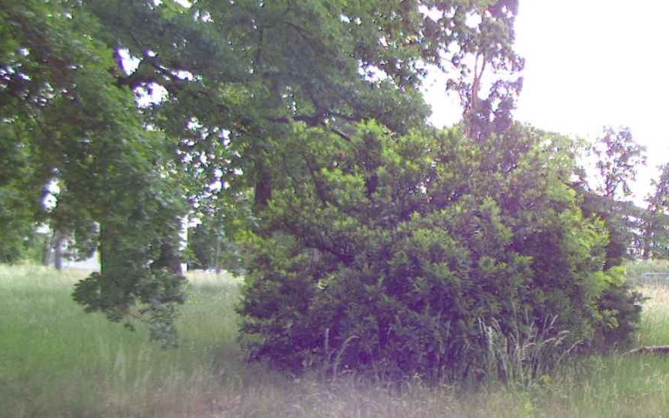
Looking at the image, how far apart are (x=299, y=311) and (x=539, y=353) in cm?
347

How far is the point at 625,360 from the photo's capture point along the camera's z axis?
34.1 ft

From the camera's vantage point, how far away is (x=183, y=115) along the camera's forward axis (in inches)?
498

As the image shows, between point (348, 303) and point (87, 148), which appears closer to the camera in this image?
point (87, 148)

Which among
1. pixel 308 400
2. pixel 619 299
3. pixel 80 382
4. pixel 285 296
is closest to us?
pixel 308 400

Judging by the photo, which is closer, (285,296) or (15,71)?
(15,71)

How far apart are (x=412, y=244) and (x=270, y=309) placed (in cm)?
279

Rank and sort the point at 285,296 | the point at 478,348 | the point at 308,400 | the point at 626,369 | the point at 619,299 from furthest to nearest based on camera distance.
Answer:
the point at 619,299 → the point at 285,296 → the point at 478,348 → the point at 626,369 → the point at 308,400

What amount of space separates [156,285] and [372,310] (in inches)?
116

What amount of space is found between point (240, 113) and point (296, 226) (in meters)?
2.53

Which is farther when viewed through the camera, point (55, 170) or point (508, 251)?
point (508, 251)

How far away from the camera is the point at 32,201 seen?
346 inches

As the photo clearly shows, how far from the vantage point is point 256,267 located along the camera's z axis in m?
10.4

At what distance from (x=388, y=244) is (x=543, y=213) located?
228cm

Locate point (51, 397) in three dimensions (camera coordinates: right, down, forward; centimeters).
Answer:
(-263, 172, 737)

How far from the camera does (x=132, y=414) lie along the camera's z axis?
7101 millimetres

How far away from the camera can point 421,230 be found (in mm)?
9419

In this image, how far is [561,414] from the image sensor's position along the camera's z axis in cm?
650

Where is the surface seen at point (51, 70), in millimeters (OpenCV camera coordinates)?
(-2416, -1141, 7146)

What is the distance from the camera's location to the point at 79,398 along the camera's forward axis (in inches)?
290

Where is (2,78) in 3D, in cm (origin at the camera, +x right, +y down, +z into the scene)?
(-321, -120, 813)

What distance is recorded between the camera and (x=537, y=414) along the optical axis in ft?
20.8

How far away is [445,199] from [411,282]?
2.52 m
